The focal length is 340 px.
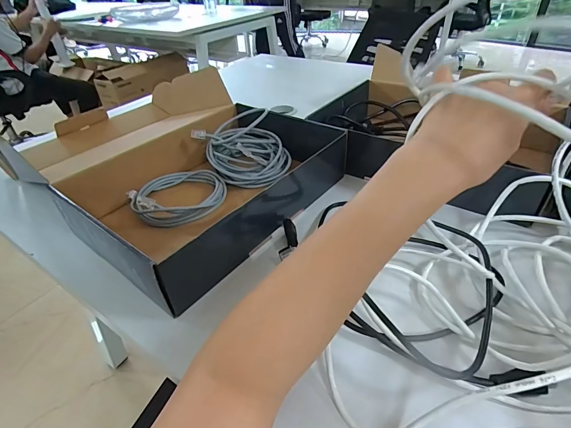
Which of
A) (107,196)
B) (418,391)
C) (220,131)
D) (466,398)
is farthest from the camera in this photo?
(220,131)

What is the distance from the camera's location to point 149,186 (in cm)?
51.0

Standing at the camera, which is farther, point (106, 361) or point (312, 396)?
point (106, 361)

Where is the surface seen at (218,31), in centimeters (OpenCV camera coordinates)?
(-42.1, -115.0, 211.1)

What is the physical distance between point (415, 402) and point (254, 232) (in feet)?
0.888

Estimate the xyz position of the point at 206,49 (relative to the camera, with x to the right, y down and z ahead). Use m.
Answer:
(-0.496, -1.023, 2.087)

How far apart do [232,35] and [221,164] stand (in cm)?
203.7

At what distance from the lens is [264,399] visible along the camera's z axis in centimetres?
23.2

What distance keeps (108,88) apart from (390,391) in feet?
8.148

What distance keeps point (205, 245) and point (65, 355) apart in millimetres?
1127

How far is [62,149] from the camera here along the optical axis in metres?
0.659

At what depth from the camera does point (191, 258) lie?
0.389m

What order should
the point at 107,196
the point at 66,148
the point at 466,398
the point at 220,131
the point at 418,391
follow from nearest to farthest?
1. the point at 466,398
2. the point at 418,391
3. the point at 107,196
4. the point at 220,131
5. the point at 66,148

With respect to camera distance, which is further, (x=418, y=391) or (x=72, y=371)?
(x=72, y=371)

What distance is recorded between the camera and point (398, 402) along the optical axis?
273mm

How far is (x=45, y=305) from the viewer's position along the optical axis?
1299 millimetres

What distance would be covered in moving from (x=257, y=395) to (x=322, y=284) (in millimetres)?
86

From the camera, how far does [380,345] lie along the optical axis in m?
0.312

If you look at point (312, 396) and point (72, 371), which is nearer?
point (312, 396)

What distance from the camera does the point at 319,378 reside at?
29.0 cm

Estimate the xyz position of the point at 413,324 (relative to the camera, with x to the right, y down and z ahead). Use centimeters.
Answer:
(12.2, 10.6, 32.7)

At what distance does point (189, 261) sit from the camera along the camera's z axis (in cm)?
38.8
